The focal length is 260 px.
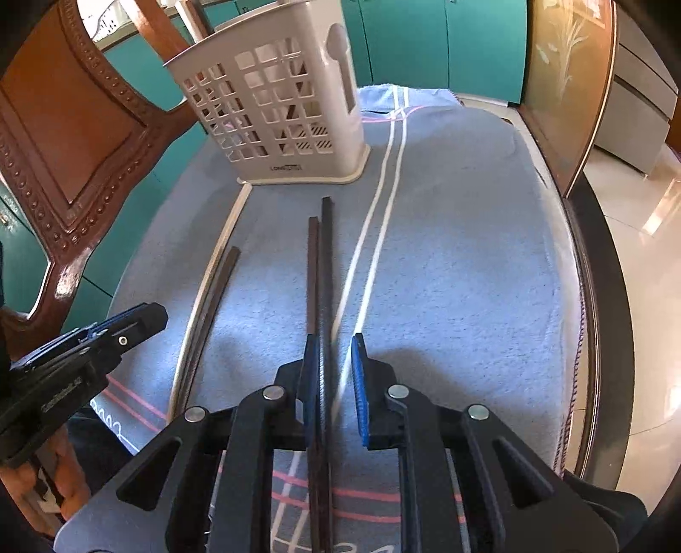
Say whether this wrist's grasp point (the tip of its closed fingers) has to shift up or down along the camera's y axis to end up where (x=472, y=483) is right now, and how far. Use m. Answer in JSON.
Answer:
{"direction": "down", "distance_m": 0.018}

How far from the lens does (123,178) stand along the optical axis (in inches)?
7.24

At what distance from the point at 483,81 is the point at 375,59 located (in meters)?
0.593

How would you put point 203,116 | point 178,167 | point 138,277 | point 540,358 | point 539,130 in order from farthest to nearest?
point 539,130, point 178,167, point 138,277, point 203,116, point 540,358

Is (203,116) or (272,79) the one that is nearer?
(272,79)

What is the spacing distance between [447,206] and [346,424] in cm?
17.5

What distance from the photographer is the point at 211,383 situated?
152 mm

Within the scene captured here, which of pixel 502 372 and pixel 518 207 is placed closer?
pixel 502 372

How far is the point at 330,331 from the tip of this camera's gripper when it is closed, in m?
0.032

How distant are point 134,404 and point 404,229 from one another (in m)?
0.263

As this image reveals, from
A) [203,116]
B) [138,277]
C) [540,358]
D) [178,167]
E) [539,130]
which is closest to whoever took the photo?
[540,358]

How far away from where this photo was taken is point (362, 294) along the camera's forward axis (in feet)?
0.559

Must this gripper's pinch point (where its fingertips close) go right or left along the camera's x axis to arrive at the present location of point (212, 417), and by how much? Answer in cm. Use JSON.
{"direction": "left", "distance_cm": 3.9}

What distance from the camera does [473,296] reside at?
0.157 m

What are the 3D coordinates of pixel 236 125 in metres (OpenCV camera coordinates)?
(-0.088, -0.132, 0.188)

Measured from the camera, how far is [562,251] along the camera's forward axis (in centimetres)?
16.8

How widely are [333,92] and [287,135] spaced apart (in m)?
0.056

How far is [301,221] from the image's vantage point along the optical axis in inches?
8.27

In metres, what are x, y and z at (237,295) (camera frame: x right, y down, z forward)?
(-0.074, 0.014, 0.184)

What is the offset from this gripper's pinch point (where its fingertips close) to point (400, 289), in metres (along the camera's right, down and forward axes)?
(0.040, -0.029, 0.038)

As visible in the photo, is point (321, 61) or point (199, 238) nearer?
point (321, 61)

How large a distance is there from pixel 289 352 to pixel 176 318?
103 mm

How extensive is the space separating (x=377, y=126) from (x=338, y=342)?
0.773ft

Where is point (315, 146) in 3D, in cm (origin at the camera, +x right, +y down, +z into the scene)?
(-1.8, -11.0, 20.0)

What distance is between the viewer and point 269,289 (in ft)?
0.597

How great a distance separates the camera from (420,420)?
0.065m

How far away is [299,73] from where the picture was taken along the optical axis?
0.475ft
